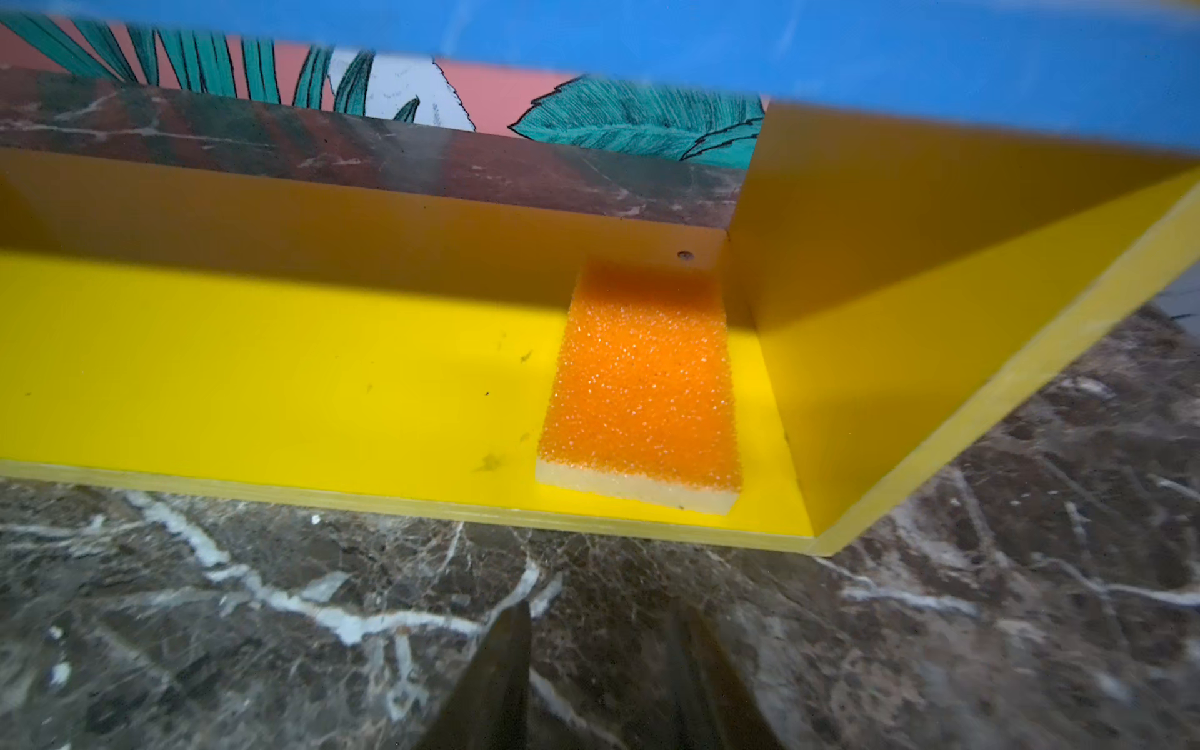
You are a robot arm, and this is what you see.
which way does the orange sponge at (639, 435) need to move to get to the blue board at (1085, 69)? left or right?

Right

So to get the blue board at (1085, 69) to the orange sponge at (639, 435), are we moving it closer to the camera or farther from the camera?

Farther

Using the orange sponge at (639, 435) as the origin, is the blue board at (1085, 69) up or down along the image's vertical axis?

Up

